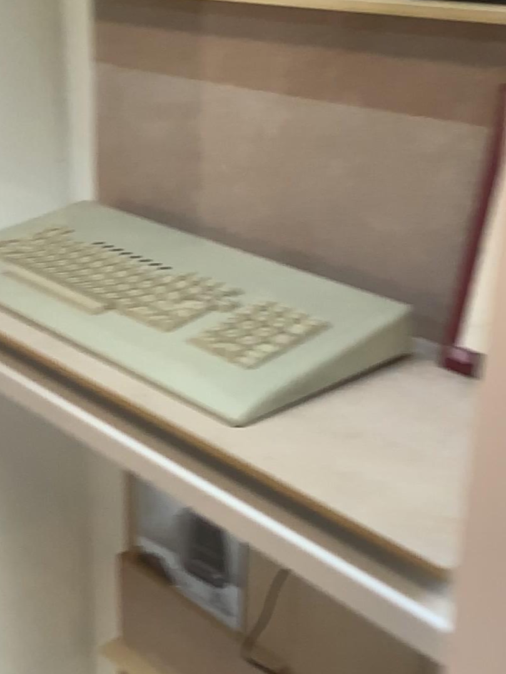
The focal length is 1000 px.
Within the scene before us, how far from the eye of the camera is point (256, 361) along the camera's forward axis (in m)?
0.81

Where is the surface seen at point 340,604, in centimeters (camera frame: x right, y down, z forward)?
(8, 25, 95)

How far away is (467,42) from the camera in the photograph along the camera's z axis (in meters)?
0.86

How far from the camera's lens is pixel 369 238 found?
3.11 ft

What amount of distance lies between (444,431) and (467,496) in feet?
0.86

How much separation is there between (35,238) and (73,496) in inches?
11.8

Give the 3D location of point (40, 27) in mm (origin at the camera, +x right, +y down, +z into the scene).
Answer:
(-274, -400, 1271)

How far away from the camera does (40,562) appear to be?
4.58ft

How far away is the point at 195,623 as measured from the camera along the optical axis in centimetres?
109

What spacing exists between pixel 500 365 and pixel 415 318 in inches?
16.6

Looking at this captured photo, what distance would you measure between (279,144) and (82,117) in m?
0.38

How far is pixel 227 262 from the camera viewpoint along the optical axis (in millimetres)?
979

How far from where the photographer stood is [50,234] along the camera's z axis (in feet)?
3.42

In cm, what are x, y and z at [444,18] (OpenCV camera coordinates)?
(14, -23, 74)

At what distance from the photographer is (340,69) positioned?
0.92 m

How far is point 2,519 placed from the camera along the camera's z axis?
1.28m
